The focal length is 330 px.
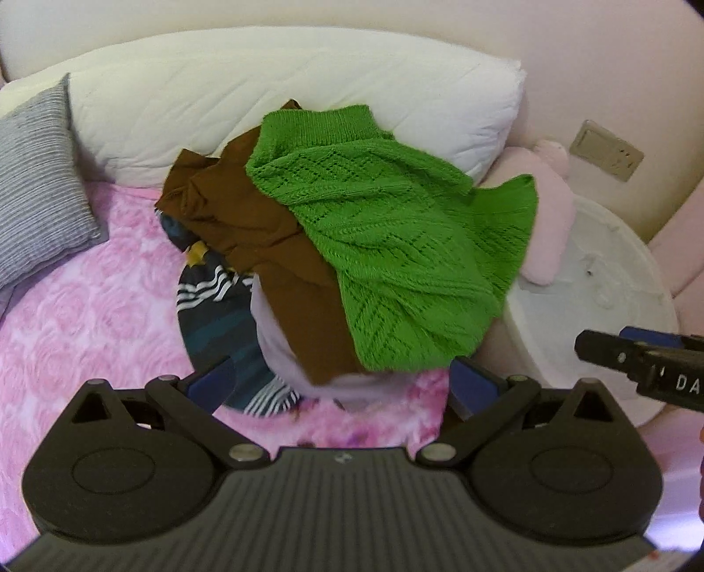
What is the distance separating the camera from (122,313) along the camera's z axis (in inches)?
15.29

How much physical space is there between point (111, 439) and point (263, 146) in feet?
1.074

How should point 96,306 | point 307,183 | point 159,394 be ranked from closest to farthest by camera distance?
point 159,394 < point 307,183 < point 96,306

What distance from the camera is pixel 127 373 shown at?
13.60 inches

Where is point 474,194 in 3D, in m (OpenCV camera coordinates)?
(0.174, -0.112, 0.407)

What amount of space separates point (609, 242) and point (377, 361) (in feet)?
1.694

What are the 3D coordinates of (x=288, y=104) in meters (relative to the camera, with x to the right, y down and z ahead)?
(-0.070, -0.215, 0.363)

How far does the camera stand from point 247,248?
0.359 m

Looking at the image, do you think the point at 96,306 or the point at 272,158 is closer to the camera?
the point at 272,158

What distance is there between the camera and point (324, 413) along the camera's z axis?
33.1 centimetres

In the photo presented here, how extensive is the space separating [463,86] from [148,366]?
0.550 metres

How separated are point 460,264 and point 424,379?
0.452 ft

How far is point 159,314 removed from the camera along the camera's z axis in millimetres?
391

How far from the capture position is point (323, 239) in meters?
0.323

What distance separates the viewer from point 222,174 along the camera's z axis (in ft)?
1.231

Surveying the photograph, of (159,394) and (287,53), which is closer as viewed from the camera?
(159,394)

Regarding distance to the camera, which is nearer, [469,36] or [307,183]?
[307,183]

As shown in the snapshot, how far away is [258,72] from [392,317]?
0.372 metres

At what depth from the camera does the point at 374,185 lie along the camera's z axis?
12.64 inches

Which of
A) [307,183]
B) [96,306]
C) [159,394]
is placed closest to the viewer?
[159,394]

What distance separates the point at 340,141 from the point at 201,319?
267 millimetres

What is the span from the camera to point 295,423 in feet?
1.058

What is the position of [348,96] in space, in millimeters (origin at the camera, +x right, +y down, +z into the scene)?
(5, -236, 379)
